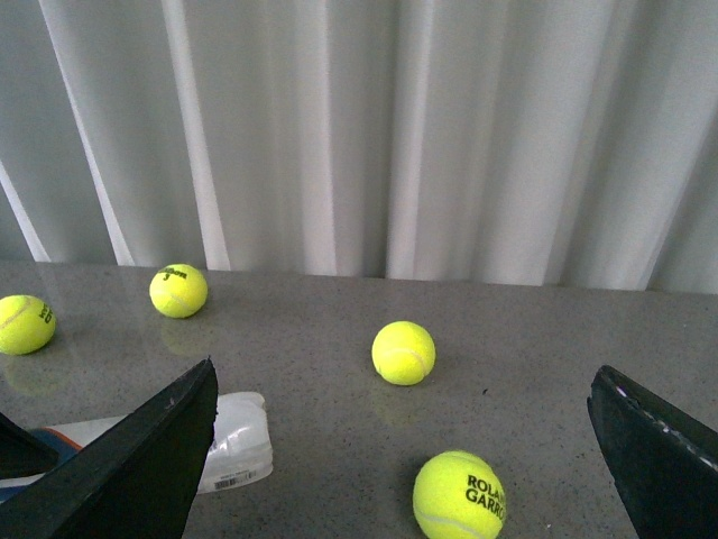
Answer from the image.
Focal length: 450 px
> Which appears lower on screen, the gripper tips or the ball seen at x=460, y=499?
The ball seen at x=460, y=499
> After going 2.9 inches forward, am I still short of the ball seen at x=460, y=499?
Yep
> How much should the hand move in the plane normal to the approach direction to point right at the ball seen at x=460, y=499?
2.4 inches to the right; 8.5 inches down
